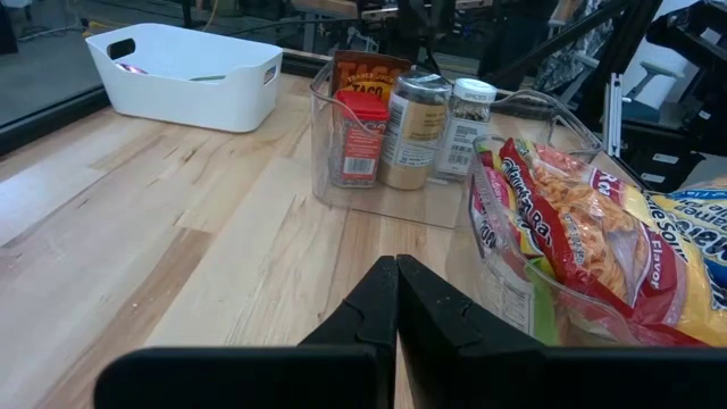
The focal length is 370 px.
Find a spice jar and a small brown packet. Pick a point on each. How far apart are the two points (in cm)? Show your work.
Spice jar: at (420, 94), depth ≈ 34.6 cm
Small brown packet: at (367, 72), depth ≈ 38.3 cm
Difference in the image plane ≈ 6.1 cm
Depth difference = 38.3 - 34.6 = 3.7 cm
Total distance = sqrt(difference in the image plane^2 + depth difference^2) = sqrt(6.1^2 + 3.7^2) = 7.1 cm
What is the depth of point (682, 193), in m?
0.261
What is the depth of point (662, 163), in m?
0.704
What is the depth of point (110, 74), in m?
0.411
